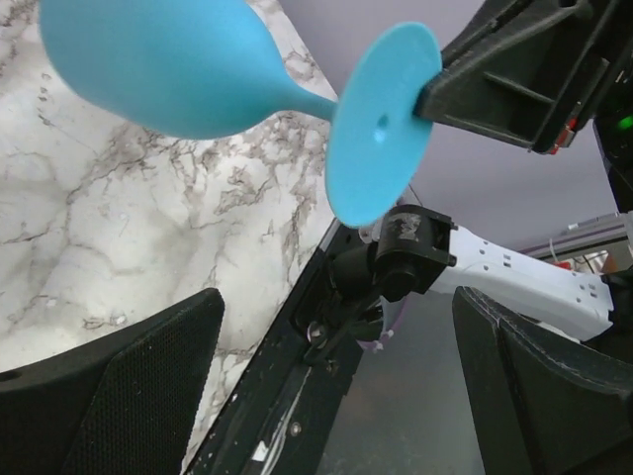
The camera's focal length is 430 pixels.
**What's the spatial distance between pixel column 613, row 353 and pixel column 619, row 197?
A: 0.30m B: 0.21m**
B: 0.21m

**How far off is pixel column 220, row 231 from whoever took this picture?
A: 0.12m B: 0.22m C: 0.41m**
C: 0.41m

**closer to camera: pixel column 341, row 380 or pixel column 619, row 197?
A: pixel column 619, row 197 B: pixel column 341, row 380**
A: pixel column 619, row 197

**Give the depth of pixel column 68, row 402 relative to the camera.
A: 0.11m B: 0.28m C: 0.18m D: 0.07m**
D: 0.07m

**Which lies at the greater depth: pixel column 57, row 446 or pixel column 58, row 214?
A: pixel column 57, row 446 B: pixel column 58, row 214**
B: pixel column 58, row 214

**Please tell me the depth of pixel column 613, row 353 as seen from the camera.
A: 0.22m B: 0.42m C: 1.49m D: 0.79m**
B: 0.42m

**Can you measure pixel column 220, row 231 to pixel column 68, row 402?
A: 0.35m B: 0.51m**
A: 0.35m

